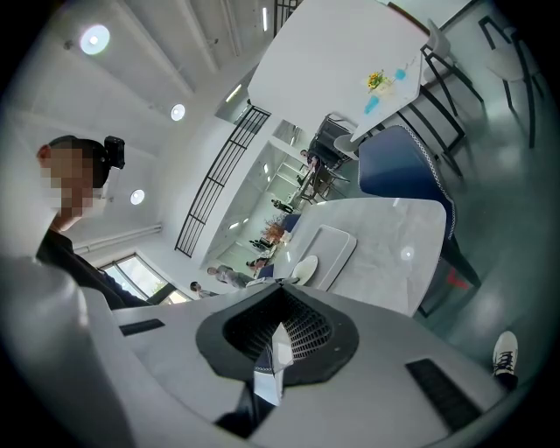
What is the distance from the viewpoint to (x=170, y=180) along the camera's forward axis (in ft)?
12.108

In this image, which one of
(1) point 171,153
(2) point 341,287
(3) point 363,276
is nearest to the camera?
(3) point 363,276

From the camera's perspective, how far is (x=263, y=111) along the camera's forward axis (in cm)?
374.1

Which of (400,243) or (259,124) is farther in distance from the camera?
(259,124)

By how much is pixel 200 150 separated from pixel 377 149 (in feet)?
16.162

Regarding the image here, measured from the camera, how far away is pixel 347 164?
9.462ft

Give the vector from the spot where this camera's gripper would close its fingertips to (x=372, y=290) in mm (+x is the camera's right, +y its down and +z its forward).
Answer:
(198, 95, 118)

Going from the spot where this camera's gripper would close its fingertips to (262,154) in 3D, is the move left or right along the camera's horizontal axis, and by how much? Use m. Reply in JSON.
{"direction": "left", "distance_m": 0.603}

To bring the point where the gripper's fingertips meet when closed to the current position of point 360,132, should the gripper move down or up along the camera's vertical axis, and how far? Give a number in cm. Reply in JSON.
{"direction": "up", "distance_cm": 72.9}

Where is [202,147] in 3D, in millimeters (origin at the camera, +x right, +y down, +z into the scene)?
(-2603, -2390, 3717)

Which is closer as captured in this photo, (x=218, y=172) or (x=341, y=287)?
(x=341, y=287)

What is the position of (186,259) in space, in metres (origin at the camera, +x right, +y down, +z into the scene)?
(-3.375, 1.449, 4.066)

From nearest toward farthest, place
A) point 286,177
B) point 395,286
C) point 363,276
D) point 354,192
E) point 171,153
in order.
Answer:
point 395,286, point 363,276, point 354,192, point 171,153, point 286,177

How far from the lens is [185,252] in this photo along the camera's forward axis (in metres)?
4.207

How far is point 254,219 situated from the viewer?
5.486 meters

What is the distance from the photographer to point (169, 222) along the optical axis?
13.041ft

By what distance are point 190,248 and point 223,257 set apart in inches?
59.36

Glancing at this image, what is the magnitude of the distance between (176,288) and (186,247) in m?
1.569

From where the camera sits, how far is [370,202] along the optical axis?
385 millimetres

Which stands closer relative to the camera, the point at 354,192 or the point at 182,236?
the point at 354,192

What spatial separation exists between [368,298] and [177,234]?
18.253 feet

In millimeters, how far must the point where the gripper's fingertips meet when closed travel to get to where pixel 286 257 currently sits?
859

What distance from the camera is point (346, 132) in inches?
92.25

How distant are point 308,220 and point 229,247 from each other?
17.550 feet

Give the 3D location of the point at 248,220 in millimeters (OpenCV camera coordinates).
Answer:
(-1343, 37, 5479)

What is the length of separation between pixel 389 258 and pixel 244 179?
431.3cm

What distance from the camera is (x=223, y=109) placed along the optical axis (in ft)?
12.427
